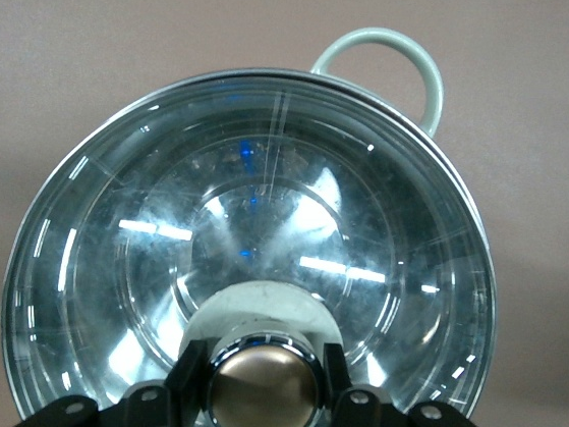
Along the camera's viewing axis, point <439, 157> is 0.180 metres out.
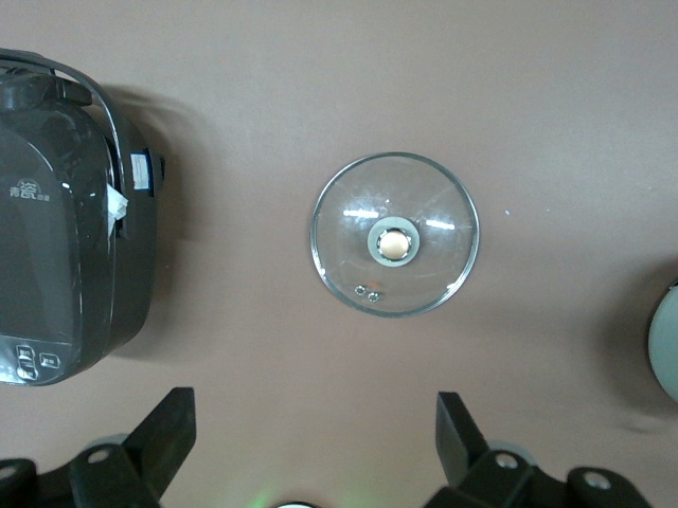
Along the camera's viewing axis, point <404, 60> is 0.551 metres out.
